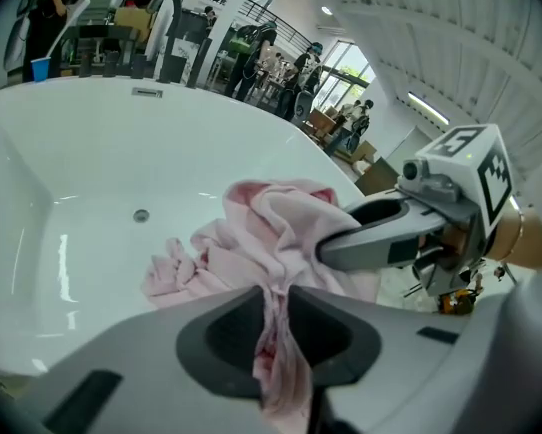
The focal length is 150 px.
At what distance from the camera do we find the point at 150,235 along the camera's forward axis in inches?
20.40

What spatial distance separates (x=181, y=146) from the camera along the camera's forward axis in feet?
1.757

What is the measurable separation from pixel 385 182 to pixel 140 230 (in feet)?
5.096

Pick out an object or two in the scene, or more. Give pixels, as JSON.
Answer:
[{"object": "pink cloth", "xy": [276, 256]}]

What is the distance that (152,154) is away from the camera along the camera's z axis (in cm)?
48.7

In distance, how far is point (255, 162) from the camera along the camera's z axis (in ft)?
2.534

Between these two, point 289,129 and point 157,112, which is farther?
point 289,129

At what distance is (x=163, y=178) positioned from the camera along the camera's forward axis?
58.0 centimetres

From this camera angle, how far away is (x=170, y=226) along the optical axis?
59.0 centimetres

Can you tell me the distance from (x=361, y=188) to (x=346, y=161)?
3.928 meters

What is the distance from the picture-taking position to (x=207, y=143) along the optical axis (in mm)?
589

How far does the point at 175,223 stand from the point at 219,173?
32.1cm

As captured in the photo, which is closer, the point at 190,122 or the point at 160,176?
the point at 190,122

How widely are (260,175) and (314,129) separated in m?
3.441

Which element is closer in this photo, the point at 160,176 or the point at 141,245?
the point at 141,245

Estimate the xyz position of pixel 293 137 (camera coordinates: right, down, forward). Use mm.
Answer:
(118, -423, 734)

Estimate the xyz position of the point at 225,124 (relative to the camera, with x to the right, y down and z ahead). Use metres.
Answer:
(-0.198, -0.398, 0.572)

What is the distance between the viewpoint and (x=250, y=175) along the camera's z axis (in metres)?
0.821
